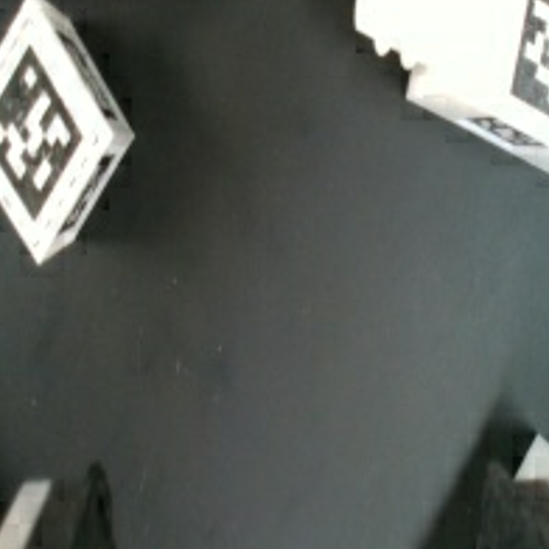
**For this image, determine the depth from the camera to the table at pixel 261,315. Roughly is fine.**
approx. 17 centimetres

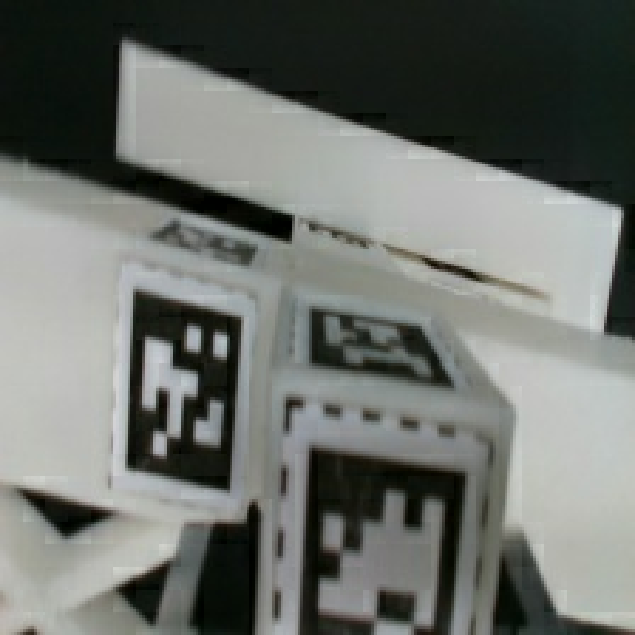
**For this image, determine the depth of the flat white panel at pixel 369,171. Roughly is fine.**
approx. 15 centimetres

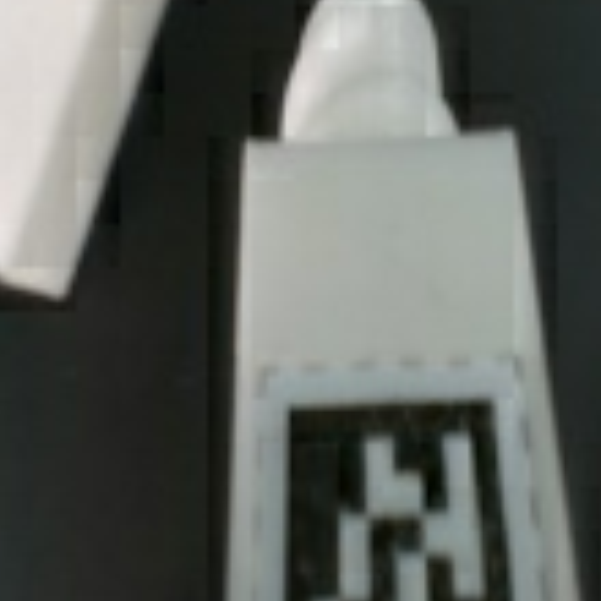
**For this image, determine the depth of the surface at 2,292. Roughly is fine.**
approx. 22 centimetres

